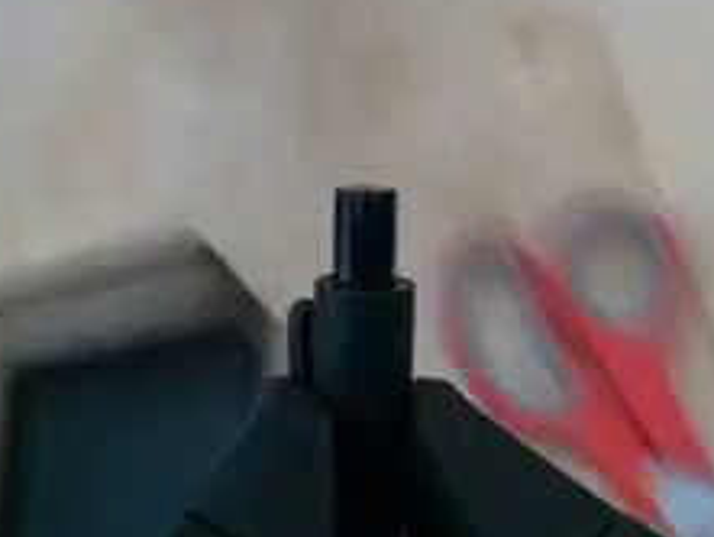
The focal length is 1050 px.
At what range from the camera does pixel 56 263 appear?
40.1 centimetres

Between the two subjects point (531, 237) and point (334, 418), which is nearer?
point (334, 418)

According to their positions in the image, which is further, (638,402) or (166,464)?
(166,464)

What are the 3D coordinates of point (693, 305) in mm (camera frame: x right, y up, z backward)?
(96, -11, -312)

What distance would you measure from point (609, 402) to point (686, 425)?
0.021 meters

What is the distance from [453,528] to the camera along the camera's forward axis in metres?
0.082

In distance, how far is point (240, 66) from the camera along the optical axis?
0.423 meters

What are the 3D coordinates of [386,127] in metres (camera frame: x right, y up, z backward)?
(0.010, 0.051, -0.383)

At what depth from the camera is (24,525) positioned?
1.123ft

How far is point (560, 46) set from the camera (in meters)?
0.376

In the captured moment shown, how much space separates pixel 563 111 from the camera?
1.183 feet

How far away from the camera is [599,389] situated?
11.96 inches

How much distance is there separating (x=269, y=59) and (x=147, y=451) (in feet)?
0.551

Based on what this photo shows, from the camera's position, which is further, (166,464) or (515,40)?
(515,40)

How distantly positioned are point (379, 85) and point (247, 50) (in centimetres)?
6.7

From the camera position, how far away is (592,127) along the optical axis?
35.4 centimetres

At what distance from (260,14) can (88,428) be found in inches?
7.40
